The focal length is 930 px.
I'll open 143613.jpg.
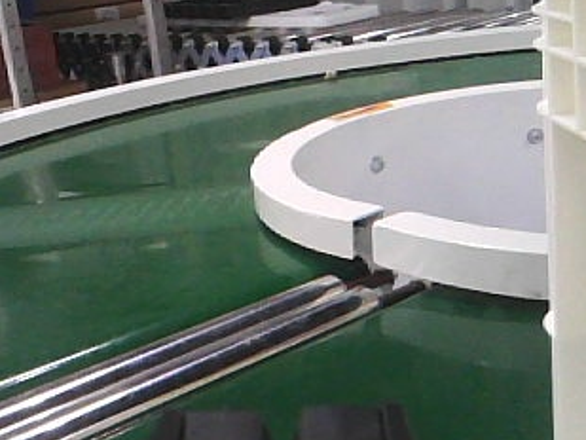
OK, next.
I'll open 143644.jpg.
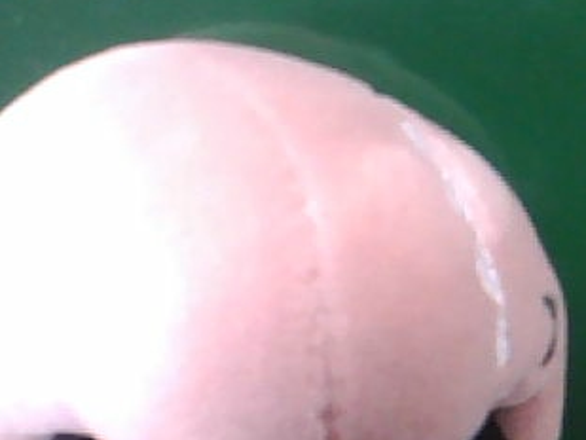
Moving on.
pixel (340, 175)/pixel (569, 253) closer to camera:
pixel (340, 175)
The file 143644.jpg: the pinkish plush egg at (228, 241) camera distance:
82 mm
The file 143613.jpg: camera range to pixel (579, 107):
327 mm
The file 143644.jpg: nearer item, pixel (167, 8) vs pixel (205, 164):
pixel (205, 164)
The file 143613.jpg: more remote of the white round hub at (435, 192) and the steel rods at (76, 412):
the white round hub
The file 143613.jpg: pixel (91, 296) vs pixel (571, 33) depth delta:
382 mm
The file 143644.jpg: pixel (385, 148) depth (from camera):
91 mm
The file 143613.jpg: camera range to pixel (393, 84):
1456 mm
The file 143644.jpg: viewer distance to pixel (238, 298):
81 mm
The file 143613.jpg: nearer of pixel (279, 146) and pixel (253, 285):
pixel (253, 285)
